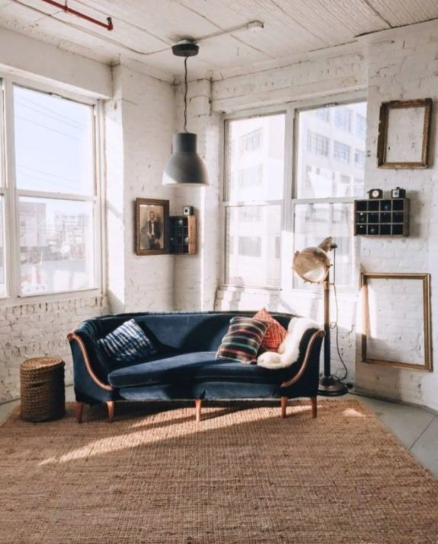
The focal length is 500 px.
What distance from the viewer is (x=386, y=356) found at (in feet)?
14.9

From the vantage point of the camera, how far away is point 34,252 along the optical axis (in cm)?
471

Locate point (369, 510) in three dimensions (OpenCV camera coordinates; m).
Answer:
(0.83, 1.31, 2.76)

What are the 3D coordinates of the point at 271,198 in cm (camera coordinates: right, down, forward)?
(57, -80, 548)

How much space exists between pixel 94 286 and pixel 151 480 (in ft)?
8.80

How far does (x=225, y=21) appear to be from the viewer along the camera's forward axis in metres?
4.16

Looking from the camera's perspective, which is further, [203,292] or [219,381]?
[203,292]

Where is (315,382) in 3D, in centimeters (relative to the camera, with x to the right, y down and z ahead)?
(78, 89, 406)

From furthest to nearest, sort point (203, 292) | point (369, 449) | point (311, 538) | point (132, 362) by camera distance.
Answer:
point (203, 292) → point (132, 362) → point (369, 449) → point (311, 538)

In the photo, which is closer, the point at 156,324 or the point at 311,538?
the point at 311,538

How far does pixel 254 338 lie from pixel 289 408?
2.30 feet

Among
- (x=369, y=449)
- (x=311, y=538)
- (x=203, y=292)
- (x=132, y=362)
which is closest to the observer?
(x=311, y=538)

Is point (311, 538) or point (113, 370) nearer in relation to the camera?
point (311, 538)

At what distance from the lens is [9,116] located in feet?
14.6

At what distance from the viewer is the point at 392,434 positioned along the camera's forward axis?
12.5 ft

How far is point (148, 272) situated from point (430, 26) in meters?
3.55

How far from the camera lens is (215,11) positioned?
3961 mm

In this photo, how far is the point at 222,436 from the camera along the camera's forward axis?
3.74m

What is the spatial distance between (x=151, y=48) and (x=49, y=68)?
968 millimetres

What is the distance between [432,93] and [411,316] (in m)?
1.91

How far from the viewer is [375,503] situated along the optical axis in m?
2.83

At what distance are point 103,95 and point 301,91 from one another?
2.01m

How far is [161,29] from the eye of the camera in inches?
170
